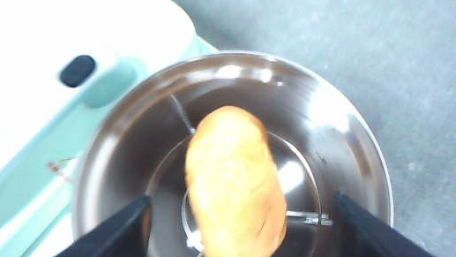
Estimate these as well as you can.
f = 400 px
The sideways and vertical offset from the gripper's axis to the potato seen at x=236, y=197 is 0.3 cm to the left and 3.9 cm down.
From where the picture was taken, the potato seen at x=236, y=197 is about 19.7 cm away.
